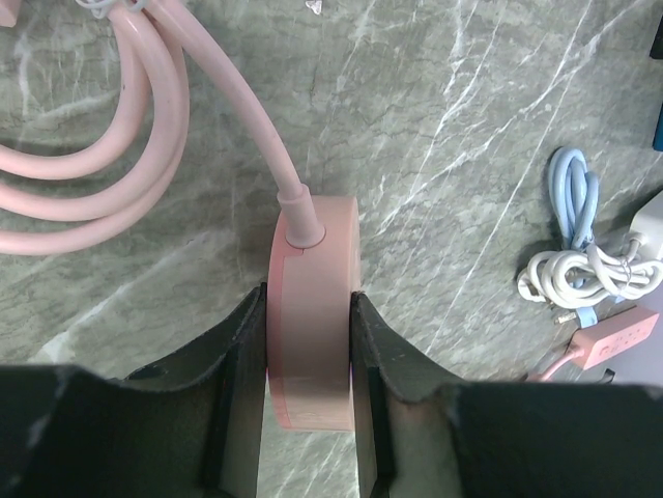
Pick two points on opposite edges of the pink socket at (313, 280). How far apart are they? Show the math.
True size ≈ 8.8 cm
Edge pixels: (307, 430), (317, 196)
Apparent size = √((317 - 307)² + (430 - 196)²) = 234 px
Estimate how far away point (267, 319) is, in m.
0.133
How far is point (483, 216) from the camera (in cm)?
30.0
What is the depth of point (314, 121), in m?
0.196
